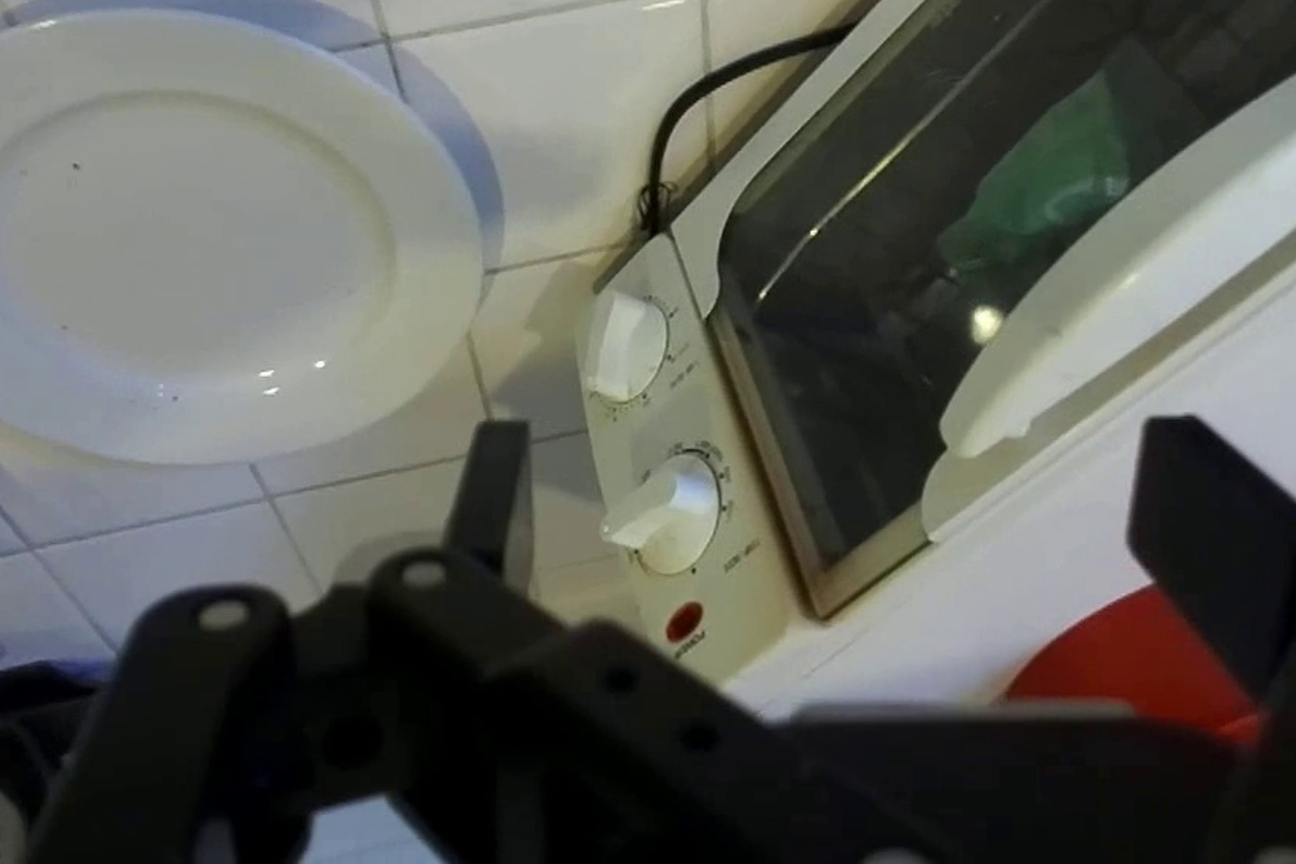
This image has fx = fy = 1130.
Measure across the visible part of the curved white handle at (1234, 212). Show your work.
True span ≈ 2.8 cm
Opposite edges: (1186, 149), (1263, 251)
Apparent span = sqrt((1263 - 1186)^2 + (251 - 149)^2) = 128 px
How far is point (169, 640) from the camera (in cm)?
10.4
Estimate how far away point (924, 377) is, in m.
0.416
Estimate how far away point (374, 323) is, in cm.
45.1
